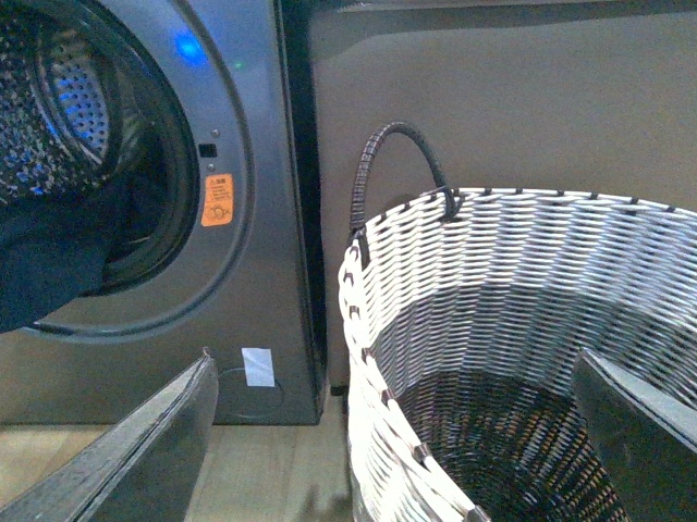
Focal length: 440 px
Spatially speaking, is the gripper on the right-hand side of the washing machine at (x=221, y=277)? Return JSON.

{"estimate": true}

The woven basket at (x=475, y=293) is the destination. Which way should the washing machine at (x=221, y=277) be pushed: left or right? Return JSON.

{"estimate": "right"}

